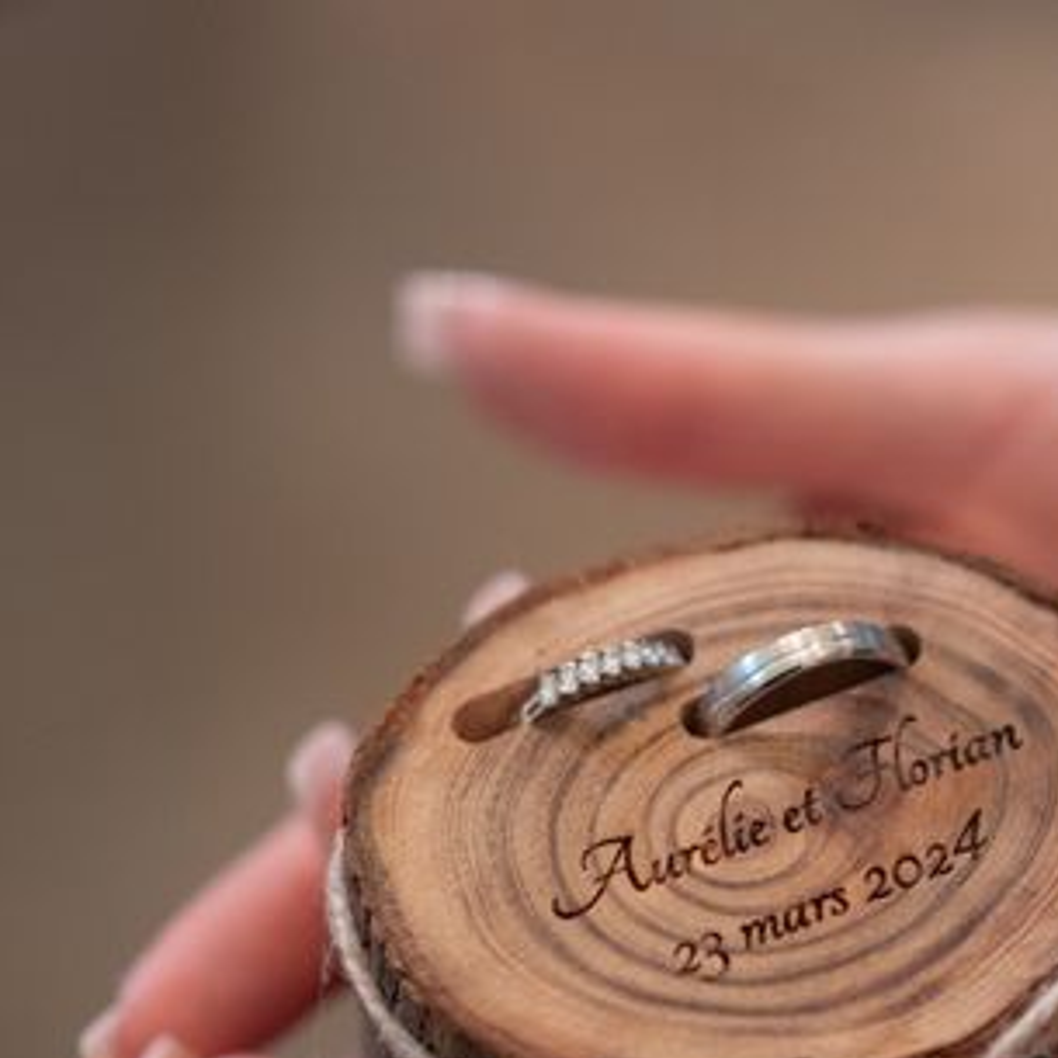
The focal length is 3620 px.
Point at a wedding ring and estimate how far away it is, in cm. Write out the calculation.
Position in the image: (799, 671)
Opposite edges: (688, 719), (907, 633)
Size in the image = √((907 − 688)² + (719 − 633)²) = 235 px
Actual size ≈ 2.1 cm
Depth = focal length × actual size ÷ size in the image = 3620 × 2.1 ÷ 235 = 32.3 cm
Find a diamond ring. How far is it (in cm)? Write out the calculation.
Position in the image: (601, 674)
Opposite edges: (518, 709), (685, 640)
Size in the image = √((685 − 518)² + (709 − 640)²) = 181 px
Actual size ≈ 1.6 cm
Depth = focal length × actual size ÷ size in the image = 3620 × 1.6 ÷ 181 = 32.0 cm
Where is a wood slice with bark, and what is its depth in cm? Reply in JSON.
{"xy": [744, 886], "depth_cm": 31.8}
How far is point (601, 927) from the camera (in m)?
0.314
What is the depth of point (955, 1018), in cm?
30.5
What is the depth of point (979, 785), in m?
0.324
